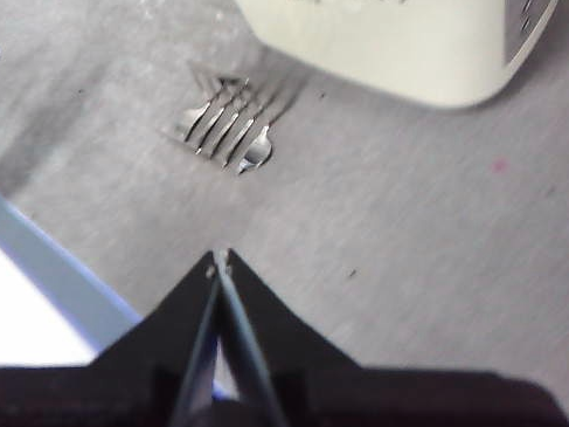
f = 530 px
Query: In which lateral direction, left or right, does the rack at pixel (234,115) sit relative to the gripper?
A) right
B) left
Result: A)
Query: Teleop check — nudging the hand 0.97 metres forward, would it still be short of the rack at pixel (234,115)?
A) No
B) Yes
Result: A)
